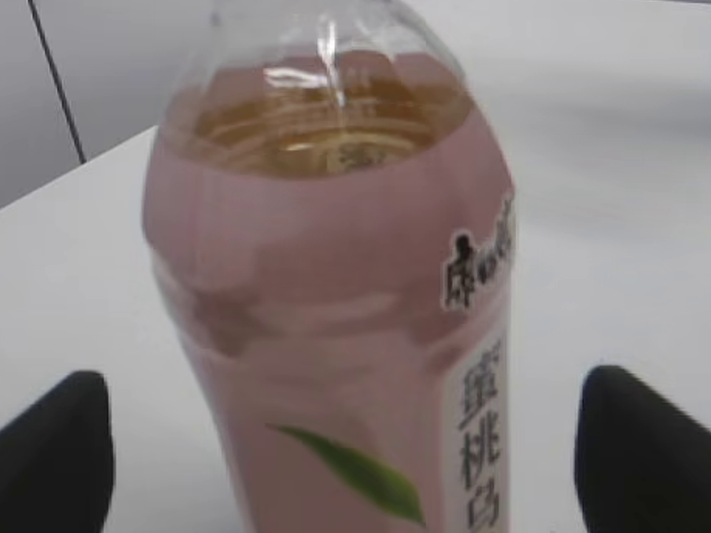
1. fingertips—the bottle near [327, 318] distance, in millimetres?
Approximately 23 millimetres
